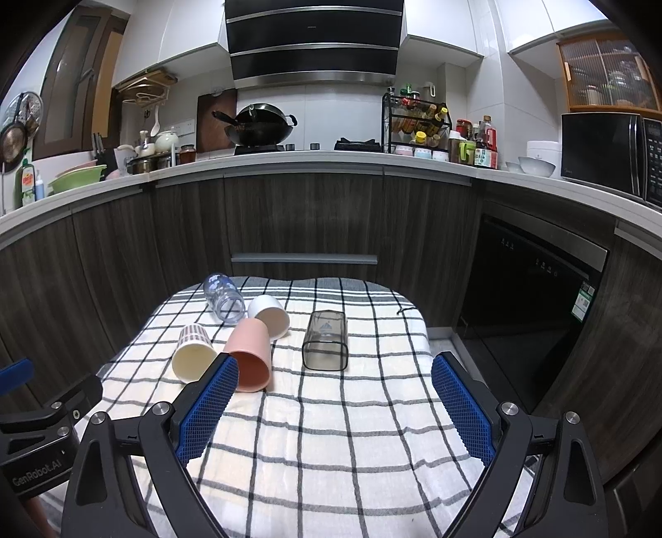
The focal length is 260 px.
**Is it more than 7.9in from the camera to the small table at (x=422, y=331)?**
Yes

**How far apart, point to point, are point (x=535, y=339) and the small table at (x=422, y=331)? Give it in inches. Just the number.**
16.2

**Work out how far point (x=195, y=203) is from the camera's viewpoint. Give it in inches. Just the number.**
34.7

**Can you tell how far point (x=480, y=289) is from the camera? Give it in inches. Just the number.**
34.7

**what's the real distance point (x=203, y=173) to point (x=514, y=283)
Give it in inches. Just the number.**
46.3

